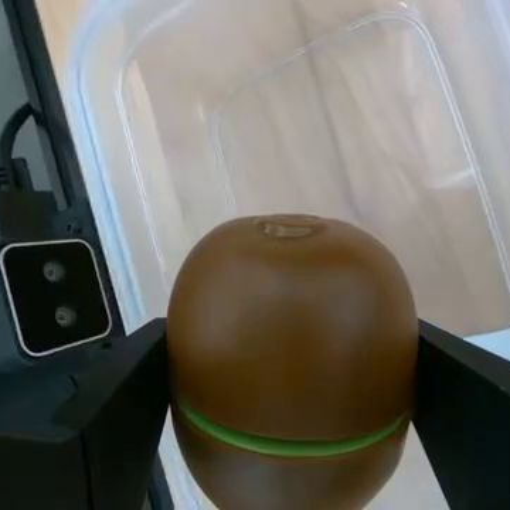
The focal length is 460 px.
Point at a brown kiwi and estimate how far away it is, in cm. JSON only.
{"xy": [289, 333], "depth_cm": 8.1}
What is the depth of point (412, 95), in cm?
14.7
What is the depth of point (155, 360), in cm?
8.9
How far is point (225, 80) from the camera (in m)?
0.174
